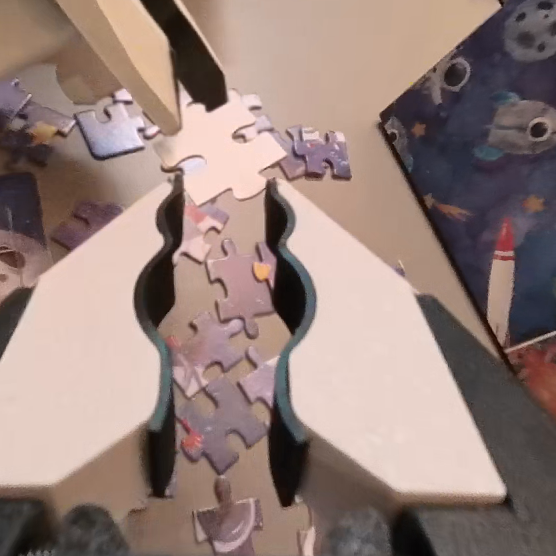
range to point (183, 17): 0.187 m
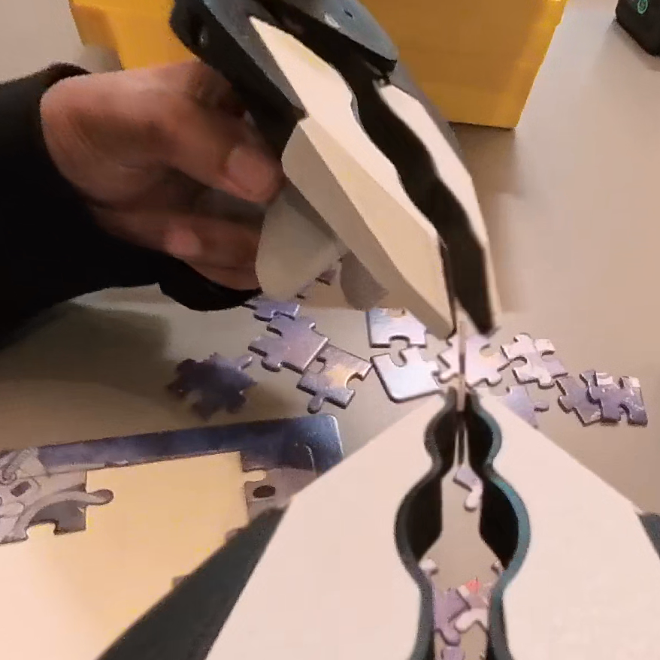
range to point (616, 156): 0.468 m
